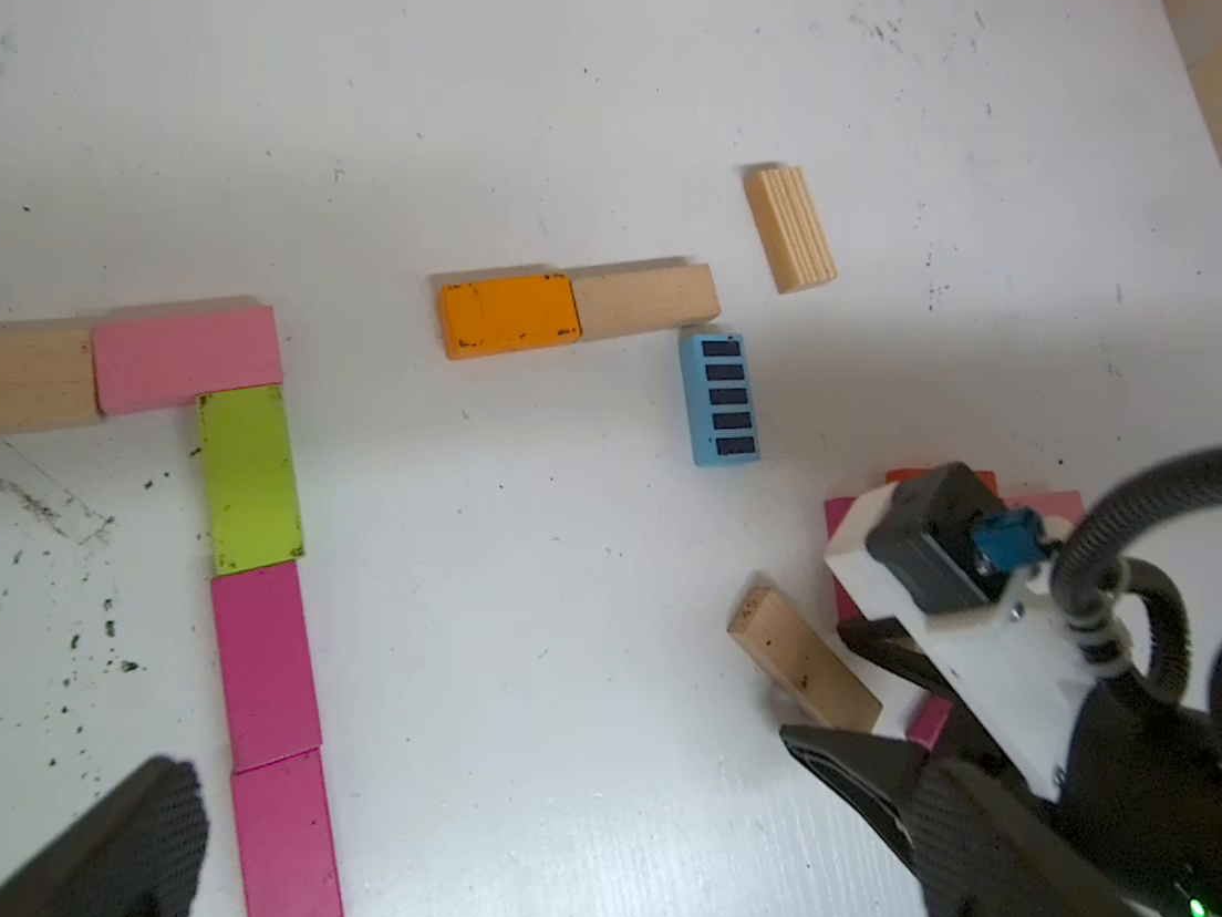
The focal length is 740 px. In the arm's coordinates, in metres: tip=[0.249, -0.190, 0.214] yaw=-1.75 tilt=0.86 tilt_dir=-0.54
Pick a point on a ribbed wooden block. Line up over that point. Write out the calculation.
Ribbed wooden block: at (790, 228)
Where the gripper would land: (358, 695)
Error right in the image ≈ 0.194 m
Error up in the image ≈ 0.204 m
Image right, in the arm's axes = (cos(yaw), sin(yaw)) = (cos(-1.75), sin(-1.75)) = (-0.178, -0.984)
Image up, in the arm's axes = (-sin(yaw), cos(yaw)) = (0.984, -0.178)
Move = error right × image right + error up × image up = 0.194 × (-0.178, -0.984) + 0.204 × (0.984, -0.178) = (0.166, -0.227) m
New position = tip + move = (0.249, -0.190) + (0.166, -0.227) = (0.415, -0.417) m
Distance to move = √(0.166² + (-0.227)²) = 0.281 m
Lined up before moving (within 0.02 m)? 0.281 ≥ 0.02, so no
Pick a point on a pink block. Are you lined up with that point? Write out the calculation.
Pink block: at (187, 361)
Where the gripper would land: (358, 695)
Error right in the image ≈ -0.071 m
Error up in the image ≈ 0.106 m
Image right, in the arm's axes = (cos(yaw), sin(yaw)) = (cos(-1.75), sin(-1.75)) = (-0.178, -0.984)
Image up, in the arm's axes = (-sin(yaw), cos(yaw)) = (0.984, -0.178)
Move = error right × image right + error up × image up = -0.071 × (-0.178, -0.984) + 0.106 × (0.984, -0.178) = (0.117, 0.051) m
New position = tip + move = (0.249, -0.190) + (0.117, 0.051) = (0.366, -0.139) m
Distance to move = √(0.117² + 0.051²) = 0.128 m
Lined up (within 0.02 m)? 0.128 ≥ 0.02, so no
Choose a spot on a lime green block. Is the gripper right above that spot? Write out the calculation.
Lime green block: at (248, 477)
Where the gripper would land: (358, 695)
Error right in the image ≈ -0.046 m
Error up in the image ≈ 0.069 m
Image right, in the arm's axes = (cos(yaw), sin(yaw)) = (cos(-1.75), sin(-1.75)) = (-0.178, -0.984)
Image up, in the arm's axes = (-sin(yaw), cos(yaw)) = (0.984, -0.178)
Move = error right × image right + error up × image up = -0.046 × (-0.178, -0.984) + 0.069 × (0.984, -0.178) = (0.076, 0.033) m
New position = tip + move = (0.249, -0.190) + (0.076, 0.033) = (0.325, -0.157) m
Distance to move = √(0.076² + 0.033²) = 0.083 m
Lined up (within 0.02 m)? 0.083 ≥ 0.02, so no
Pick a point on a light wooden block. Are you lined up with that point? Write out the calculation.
Light wooden block: at (641, 300)
Where the gripper would land: (358, 695)
Error right in the image ≈ 0.109 m
Error up in the image ≈ 0.155 m
Image right, in the arm's axes = (cos(yaw), sin(yaw)) = (cos(-1.75), sin(-1.75)) = (-0.178, -0.984)
Image up, in the arm's axes = (-sin(yaw), cos(yaw)) = (0.984, -0.178)
Move = error right × image right + error up × image up = 0.109 × (-0.178, -0.984) + 0.155 × (0.984, -0.178) = (0.133, -0.135) m
New position = tip + move = (0.249, -0.190) + (0.133, -0.135) = (0.382, -0.325) m
Distance to move = √(0.133² + (-0.135)²) = 0.190 m
Lined up (within 0.02 m)? 0.190 ≥ 0.02, so no
